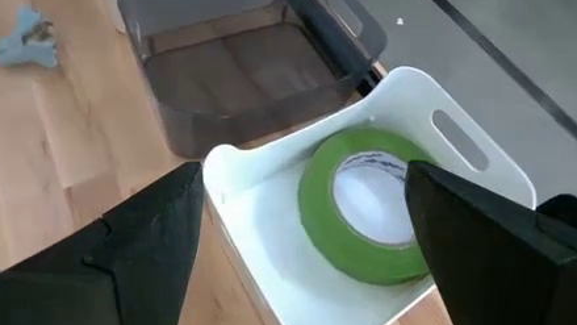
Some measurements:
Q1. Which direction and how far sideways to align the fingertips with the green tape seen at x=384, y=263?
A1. 6.8 cm right

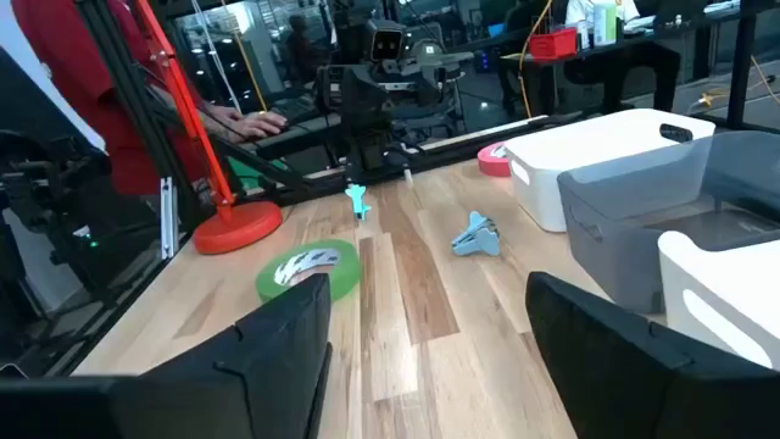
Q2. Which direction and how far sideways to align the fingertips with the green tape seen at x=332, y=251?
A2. 9.2 cm left

